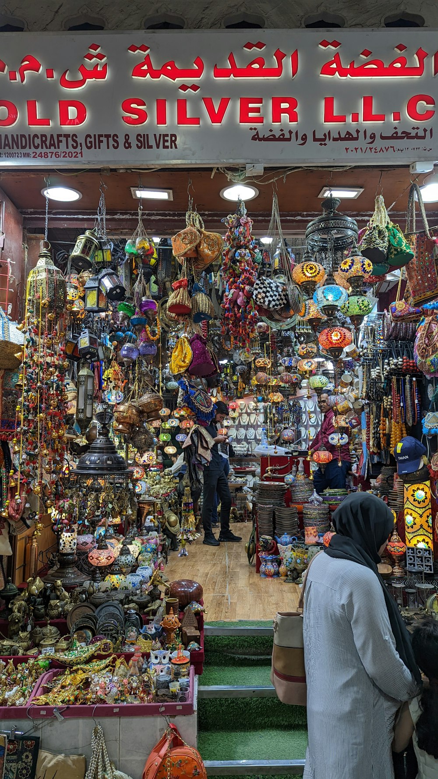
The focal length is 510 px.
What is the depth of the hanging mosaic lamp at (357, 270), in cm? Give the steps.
Edge pixels: (372, 264), (351, 292)
True size ~ 19.0 cm
Size in the image = sqrt((372 - 351)**2 + (292 - 264)**2) = 35 px
Distance = focal length * true size / size in the image = 510 * 19.0 / 35 = 276.9 cm
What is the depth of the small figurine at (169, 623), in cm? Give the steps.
Edge pixels: (171, 607), (167, 644)
True size ~ 21.8 cm
Size in the image = sqrt((171 - 167)**2 + (644 - 607)**2) = 37 px
Distance = focal length * true size / size in the image = 510 * 21.8 / 37 = 300.5 cm
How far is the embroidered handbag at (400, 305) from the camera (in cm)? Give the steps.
Edge pixels: (401, 270), (422, 313)
True size ~ 31.4 cm
Size in the image = sqrt((422 - 401)**2 + (313 - 270)**2) = 48 px
Distance = focal length * true size / size in the image = 510 * 31.4 / 48 = 333.6 cm
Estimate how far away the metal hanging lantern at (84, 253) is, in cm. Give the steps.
Edge pixels: (92, 231), (77, 271)
True size ~ 24.7 cm
Size in the image = sqrt((92 - 77)**2 + (271 - 231)**2) = 43 px
Distance = focal length * true size / size in the image = 510 * 24.7 / 43 = 293.0 cm
